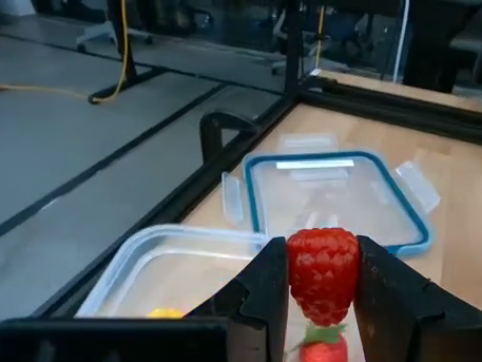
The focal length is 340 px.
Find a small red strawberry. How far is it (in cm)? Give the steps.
Location: (323, 349)
Edge pixels: (299, 352), (347, 352)
Apparent size = 347 - 299 = 48 px
Real size ≈ 3.1 cm
Depth = focal length · real size / apparent size = 340 · 3.1 / 48 = 22.0 cm
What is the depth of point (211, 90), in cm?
266.2
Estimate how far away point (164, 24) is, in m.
3.50
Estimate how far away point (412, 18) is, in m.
0.72
